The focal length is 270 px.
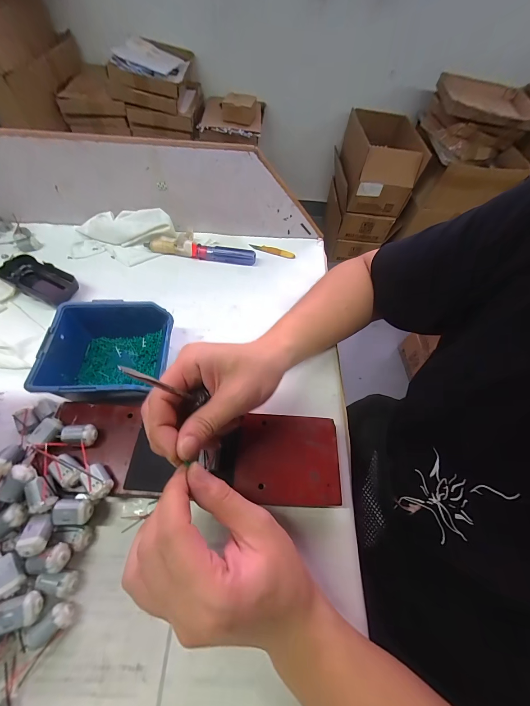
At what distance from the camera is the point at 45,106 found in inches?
40.50

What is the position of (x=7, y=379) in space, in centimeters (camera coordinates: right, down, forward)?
(-30.7, 3.2, 32.8)

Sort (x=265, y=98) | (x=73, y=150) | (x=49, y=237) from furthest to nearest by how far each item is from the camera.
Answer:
(x=265, y=98) > (x=49, y=237) > (x=73, y=150)

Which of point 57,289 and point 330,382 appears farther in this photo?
point 57,289

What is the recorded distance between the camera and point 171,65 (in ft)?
3.83

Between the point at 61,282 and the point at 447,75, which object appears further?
the point at 447,75

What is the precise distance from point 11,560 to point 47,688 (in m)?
0.09

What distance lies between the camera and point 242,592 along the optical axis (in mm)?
153

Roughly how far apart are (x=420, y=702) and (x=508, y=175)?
71.87 inches

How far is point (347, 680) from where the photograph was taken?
0.17 m

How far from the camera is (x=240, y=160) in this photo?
0.39 meters

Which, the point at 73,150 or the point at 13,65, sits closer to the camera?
the point at 73,150

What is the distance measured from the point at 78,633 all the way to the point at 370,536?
0.972ft

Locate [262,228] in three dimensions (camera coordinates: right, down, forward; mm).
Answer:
(-4, -217, 480)

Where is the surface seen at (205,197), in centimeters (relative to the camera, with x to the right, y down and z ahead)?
(-9.5, -24.8, 43.9)

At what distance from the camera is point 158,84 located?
1026mm

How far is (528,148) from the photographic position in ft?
3.90

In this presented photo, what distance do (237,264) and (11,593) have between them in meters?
0.43

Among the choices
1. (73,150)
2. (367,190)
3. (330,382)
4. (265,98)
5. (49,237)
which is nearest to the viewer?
(330,382)

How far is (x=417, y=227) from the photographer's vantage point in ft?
4.75

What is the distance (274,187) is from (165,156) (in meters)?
0.16

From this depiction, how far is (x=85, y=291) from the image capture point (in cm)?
40.7

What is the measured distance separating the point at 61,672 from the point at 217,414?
22.7 centimetres
